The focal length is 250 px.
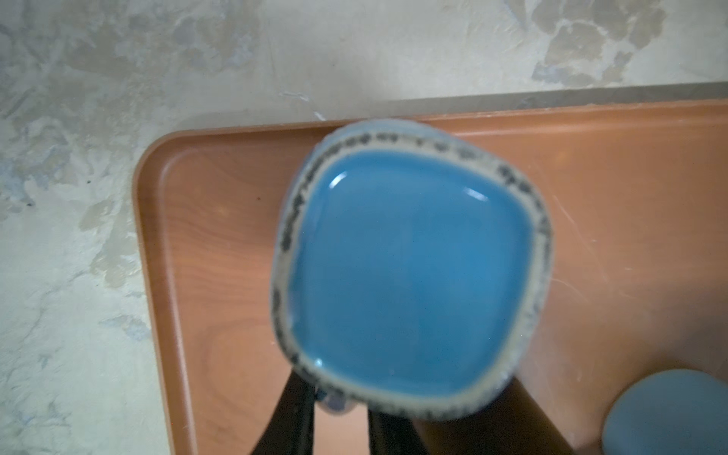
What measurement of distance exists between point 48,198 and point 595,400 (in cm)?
36.5

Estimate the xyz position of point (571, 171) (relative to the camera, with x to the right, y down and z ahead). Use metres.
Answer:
(0.125, -0.025, 0.143)

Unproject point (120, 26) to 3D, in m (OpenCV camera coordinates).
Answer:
(-0.132, -0.104, 0.146)

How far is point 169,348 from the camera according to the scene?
0.532 ft

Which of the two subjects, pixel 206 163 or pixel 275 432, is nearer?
pixel 275 432

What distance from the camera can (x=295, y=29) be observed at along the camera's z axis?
0.142 m

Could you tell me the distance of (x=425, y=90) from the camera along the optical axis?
0.143m

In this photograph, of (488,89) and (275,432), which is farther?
(488,89)

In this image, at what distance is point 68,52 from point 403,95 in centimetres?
19.8

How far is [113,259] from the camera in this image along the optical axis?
0.541ft

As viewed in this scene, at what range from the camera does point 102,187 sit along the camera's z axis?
6.26 inches

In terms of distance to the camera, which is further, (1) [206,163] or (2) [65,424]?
(2) [65,424]

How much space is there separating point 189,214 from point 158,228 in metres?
0.020

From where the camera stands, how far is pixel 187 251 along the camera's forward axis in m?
0.158

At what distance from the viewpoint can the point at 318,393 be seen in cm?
8.2

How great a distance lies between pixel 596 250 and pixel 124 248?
0.943 feet

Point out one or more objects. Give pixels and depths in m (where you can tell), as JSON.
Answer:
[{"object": "mug", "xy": [412, 272]}, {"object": "brown tray", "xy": [189, 243], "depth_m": 0.158}]

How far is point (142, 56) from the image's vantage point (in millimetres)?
148
